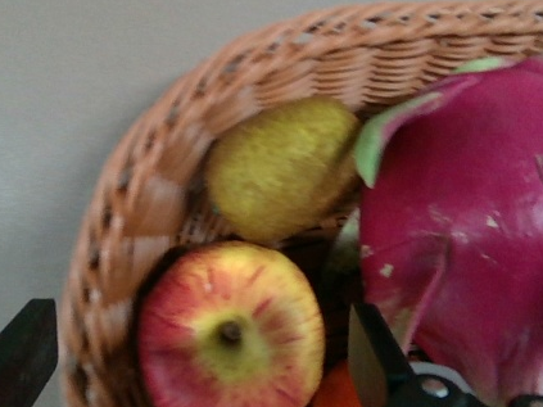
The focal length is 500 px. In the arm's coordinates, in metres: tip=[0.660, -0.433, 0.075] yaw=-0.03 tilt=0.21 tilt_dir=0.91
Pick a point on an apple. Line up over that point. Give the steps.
Apple: pixel (229, 321)
Where the gripper would land: (202, 324)
Gap right in the picture ~ 0.009 m
Gap up in the picture ~ 0.000 m
Picture right, in the arm's axes = (cos(yaw), sin(yaw)) = (cos(-0.03), sin(-0.03)) = (1.000, -0.030)
Picture up, in the arm's axes = (-sin(yaw), cos(yaw)) = (0.030, 1.000)
Move = gap right * picture right + gap up * picture up = 0.009 * (1.000, -0.030) + 0.000 * (0.030, 1.000) = (0.009, 0.000) m
Target = tip + move = (0.660, -0.433) + (0.009, 0.000) = (0.669, -0.433) m
Length of the move = sqrt(0.009**2 + 0.000**2) = 0.009 m
Lined up to begin with (within 0.02 m)? 0.009 < 0.02, so yes
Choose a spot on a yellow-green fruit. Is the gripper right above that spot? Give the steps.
Yellow-green fruit: pixel (280, 170)
Where the gripper would land: (202, 324)
Gap right in the picture ~ 0.030 m
Gap up in the picture ~ 0.053 m
Picture right, in the arm's axes = (cos(yaw), sin(yaw)) = (cos(-0.03), sin(-0.03)) = (1.000, -0.030)
Picture up, in the arm's axes = (-sin(yaw), cos(yaw)) = (0.030, 1.000)
Move = gap right * picture right + gap up * picture up = 0.030 * (1.000, -0.030) + 0.053 * (0.030, 1.000) = (0.032, 0.052) m
Target = tip + move = (0.660, -0.433) + (0.032, 0.052) = (0.692, -0.381) m
Length of the move = sqrt(0.032**2 + 0.052**2) = 0.061 m
Lined up (within 0.02 m)? 0.061 >= 0.02, so no
